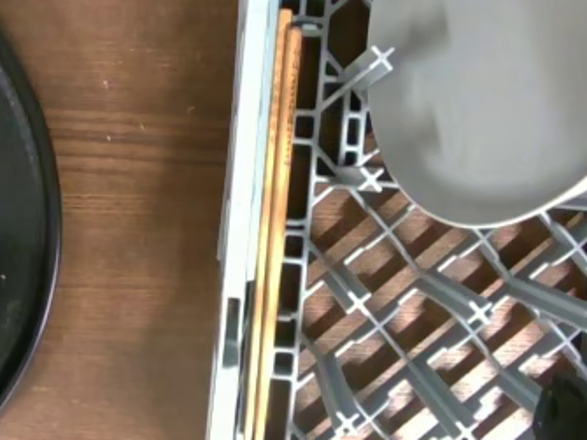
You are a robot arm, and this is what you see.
Which object, the spot at 451,53 or the spot at 468,269, has more distance to the camera? Answer in a sentence.
It's the spot at 468,269.

Which object, the spot at 18,205 or the spot at 251,202, has more distance to the camera? Answer in a sentence.
It's the spot at 18,205.

Which object, the spot at 572,305 or the spot at 540,346, has more distance to the camera? Answer in a sentence.
It's the spot at 540,346.

What's the range from the camera to the spot at 253,149 in mm? No need to be exact. Answer in a sentence.
The spot at 253,149 sits about 237 millimeters away.

